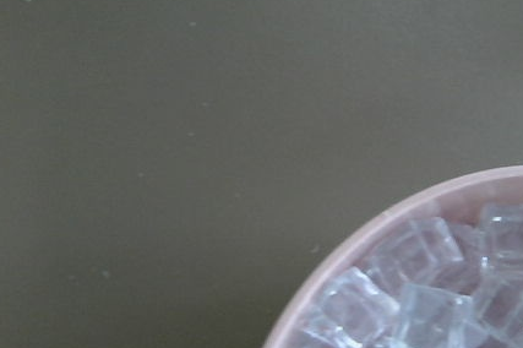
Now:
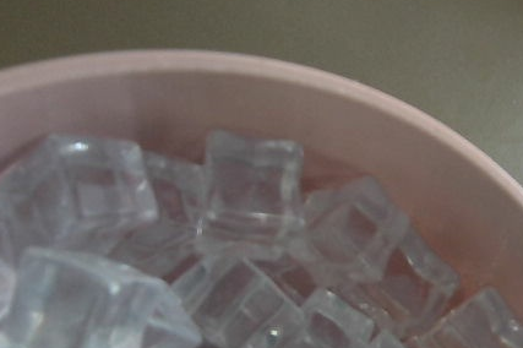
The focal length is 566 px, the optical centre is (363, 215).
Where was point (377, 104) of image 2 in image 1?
out of view
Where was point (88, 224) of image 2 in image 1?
[425, 268]
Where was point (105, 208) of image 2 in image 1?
[433, 258]
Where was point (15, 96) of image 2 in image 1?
[414, 205]
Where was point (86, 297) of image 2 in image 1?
[431, 310]
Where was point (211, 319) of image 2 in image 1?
[491, 321]
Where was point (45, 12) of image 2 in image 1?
[342, 139]
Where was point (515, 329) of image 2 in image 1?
out of view
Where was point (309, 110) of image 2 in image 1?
out of view
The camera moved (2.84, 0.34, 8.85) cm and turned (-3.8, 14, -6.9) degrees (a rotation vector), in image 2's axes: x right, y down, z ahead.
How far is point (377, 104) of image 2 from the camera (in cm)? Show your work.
In image 1: out of view, so can't triangulate
Depth ≈ 11.0 cm
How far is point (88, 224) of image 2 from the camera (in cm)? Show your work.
In image 1: (425, 268)
Lens distortion: small
With the camera's turn undone = (425, 268) rotated by (3.8, -14, 6.9) degrees = (282, 229)
Disparity in x = 282 - 88 = 194 px
Pixels from centre = 282 - 363 = -81 px
Depth = (focal length · move right - pixels from centre · move ahead) / disparity = (566 · 2.84 - (-81) · 8.85) / 194 = (1607.44 - (-716.85)) / 194 = 2324.29 / 194 = 12.0 cm
